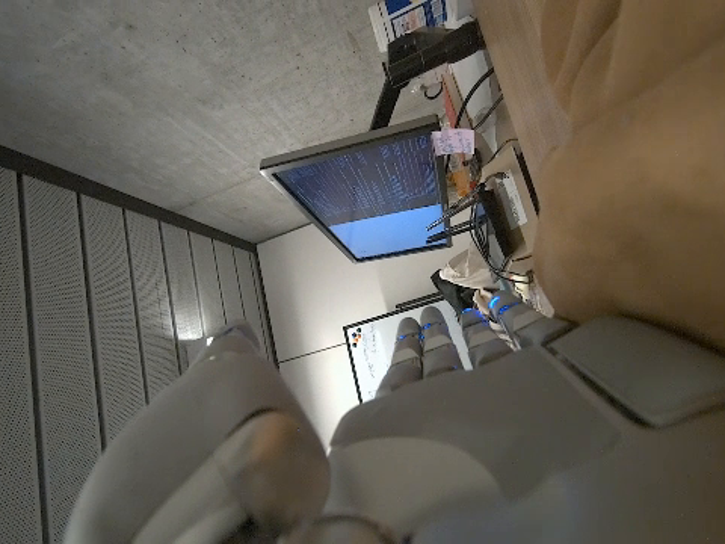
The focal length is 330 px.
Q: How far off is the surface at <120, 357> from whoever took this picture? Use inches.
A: 57.1in
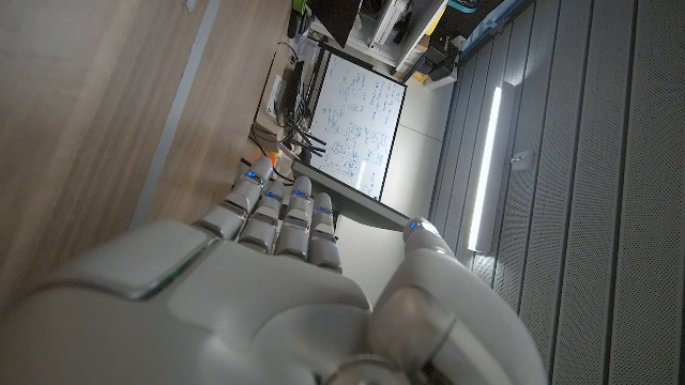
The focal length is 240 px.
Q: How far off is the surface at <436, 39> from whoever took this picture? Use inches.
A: 81.4in
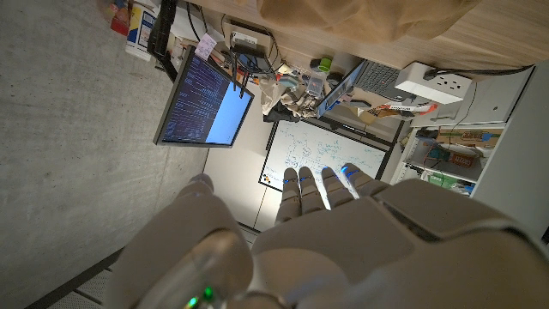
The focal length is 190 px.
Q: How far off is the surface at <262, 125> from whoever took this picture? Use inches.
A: 96.0in
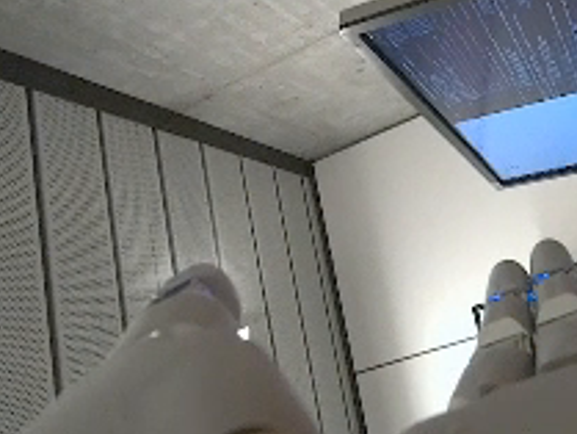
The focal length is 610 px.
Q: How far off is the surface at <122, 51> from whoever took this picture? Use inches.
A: 71.9in
